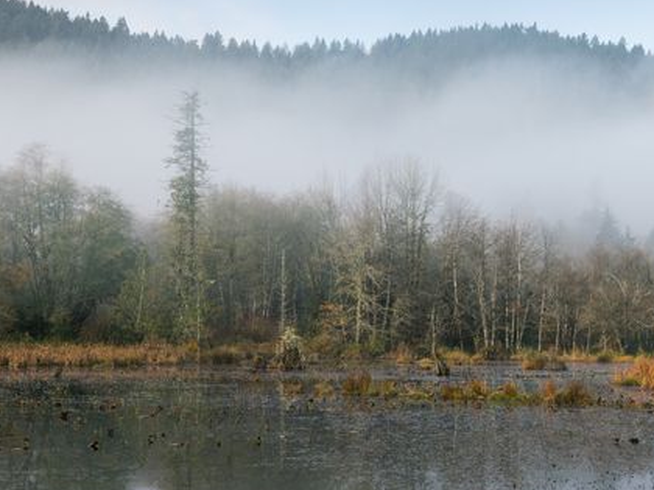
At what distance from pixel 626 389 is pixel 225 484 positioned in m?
26.2

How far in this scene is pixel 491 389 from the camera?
35.2 meters

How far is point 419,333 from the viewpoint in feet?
241

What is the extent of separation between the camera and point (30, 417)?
24520 mm

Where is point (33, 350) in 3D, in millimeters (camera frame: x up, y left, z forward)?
(-6008, 16651, 51953)

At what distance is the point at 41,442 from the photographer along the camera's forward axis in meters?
19.9

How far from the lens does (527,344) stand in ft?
264

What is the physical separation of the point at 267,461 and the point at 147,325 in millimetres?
43659

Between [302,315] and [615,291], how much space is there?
25629mm

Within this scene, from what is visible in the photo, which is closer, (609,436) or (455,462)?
(455,462)

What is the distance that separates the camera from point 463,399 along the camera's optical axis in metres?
32.1

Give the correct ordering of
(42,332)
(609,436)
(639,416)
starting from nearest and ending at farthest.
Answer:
(609,436)
(639,416)
(42,332)

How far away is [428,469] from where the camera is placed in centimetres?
1810

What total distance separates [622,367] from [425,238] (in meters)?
24.1

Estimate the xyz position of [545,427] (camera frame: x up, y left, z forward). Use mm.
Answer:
(-4886, -5808, 25474)

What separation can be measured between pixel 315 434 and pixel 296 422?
8.64ft

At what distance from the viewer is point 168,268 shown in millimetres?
62463

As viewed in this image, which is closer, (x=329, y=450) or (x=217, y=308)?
(x=329, y=450)

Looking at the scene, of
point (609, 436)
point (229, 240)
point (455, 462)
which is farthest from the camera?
point (229, 240)

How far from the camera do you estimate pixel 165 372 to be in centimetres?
4551

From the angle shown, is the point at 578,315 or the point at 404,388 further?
the point at 578,315

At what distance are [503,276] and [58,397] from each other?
180ft

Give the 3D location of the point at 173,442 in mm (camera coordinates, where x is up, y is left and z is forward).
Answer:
(-4425, 3436, 20651)
